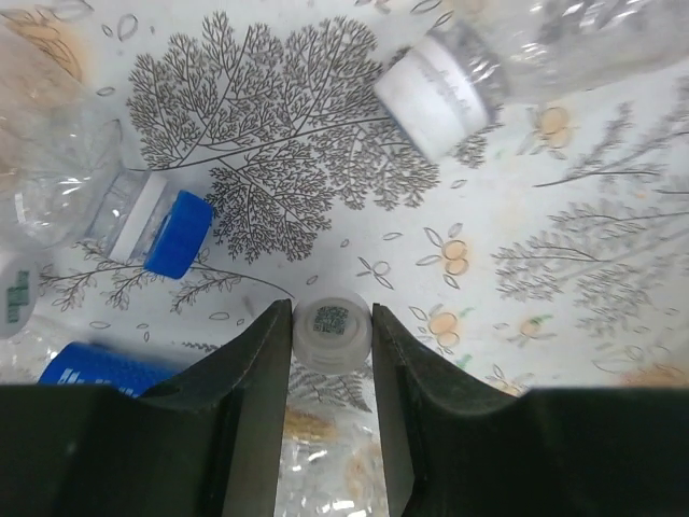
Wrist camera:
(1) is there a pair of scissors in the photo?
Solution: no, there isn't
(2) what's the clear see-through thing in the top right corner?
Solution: a plastic bottle
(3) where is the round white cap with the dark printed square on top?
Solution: it's between the two black gripper fingers.
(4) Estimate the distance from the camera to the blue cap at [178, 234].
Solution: 13.4cm
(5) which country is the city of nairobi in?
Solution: kenya
